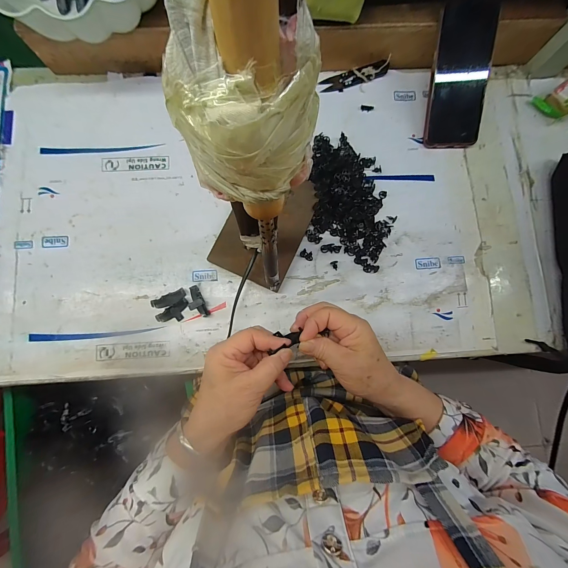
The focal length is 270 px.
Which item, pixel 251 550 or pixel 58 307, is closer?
pixel 251 550

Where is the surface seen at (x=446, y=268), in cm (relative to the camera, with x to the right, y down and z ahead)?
(21.9, -2.0, 36.4)

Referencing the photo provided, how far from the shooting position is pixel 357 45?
0.372 m

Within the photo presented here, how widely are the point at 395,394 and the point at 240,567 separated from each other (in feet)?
0.601

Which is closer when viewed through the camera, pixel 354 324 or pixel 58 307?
pixel 354 324

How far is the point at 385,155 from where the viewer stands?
1.268 feet

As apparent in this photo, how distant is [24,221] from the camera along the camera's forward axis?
0.359m

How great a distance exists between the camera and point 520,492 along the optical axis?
0.236 metres

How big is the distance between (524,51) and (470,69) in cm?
13.1

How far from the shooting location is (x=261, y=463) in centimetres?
23.6

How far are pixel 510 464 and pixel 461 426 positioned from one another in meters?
0.051

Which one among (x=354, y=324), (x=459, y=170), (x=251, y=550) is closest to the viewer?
(x=251, y=550)

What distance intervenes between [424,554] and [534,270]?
379 mm

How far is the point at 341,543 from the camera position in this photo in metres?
0.172

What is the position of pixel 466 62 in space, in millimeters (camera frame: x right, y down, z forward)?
(246, -299, 365)

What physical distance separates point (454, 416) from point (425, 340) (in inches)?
3.93

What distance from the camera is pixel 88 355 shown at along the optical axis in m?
0.343

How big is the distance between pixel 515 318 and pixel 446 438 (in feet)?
0.673

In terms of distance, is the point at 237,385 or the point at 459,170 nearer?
the point at 237,385

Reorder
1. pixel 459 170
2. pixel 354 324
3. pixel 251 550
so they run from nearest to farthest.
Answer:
pixel 251 550
pixel 354 324
pixel 459 170

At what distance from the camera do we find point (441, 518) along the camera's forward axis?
0.578ft

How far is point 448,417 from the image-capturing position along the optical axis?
0.895 feet

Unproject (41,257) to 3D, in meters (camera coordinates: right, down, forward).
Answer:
(-0.319, -0.034, 0.356)
